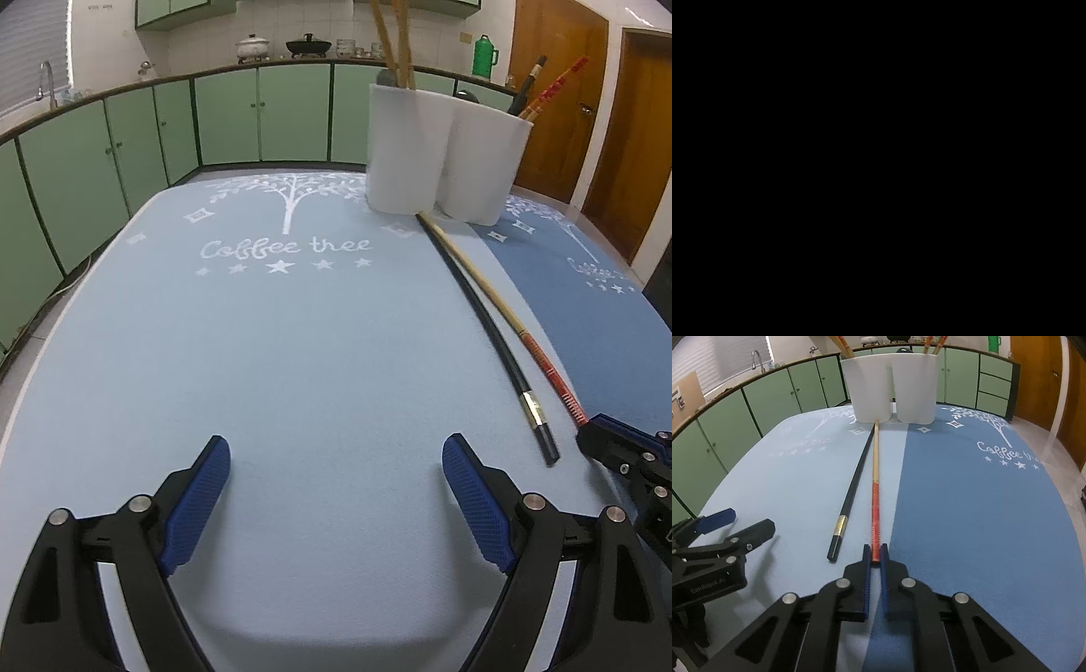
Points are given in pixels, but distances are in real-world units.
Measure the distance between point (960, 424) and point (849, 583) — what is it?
29.0 cm

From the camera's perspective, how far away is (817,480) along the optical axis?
0.616 feet

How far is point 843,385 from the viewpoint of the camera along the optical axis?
1845 millimetres

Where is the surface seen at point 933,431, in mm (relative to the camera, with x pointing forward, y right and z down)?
(236, 83, -110)

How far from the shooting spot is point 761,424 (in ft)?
3.494

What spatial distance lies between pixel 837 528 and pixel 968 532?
10.8 cm

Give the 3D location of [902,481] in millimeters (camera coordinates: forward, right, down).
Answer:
(171, 24, -23)

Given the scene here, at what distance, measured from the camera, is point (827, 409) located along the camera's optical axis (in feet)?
1.199

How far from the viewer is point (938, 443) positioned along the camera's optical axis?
21.1 cm

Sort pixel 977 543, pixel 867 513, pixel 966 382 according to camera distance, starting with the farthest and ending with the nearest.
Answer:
pixel 966 382 → pixel 867 513 → pixel 977 543

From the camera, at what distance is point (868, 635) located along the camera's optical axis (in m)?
0.085

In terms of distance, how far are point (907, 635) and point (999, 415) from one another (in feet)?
7.088

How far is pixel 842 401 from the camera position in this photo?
1.966m

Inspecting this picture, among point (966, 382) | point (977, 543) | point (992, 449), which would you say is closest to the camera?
point (977, 543)

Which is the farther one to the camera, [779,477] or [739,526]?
[779,477]

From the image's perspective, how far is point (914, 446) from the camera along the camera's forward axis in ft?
0.695

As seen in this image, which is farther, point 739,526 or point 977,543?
point 739,526

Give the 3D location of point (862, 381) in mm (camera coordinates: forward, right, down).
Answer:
(214, -24, -190)

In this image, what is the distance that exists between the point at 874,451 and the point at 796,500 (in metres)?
0.109

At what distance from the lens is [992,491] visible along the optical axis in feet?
0.492

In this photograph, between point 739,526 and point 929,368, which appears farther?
point 929,368

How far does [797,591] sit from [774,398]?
1.604 m

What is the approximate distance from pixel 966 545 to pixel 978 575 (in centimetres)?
2.5
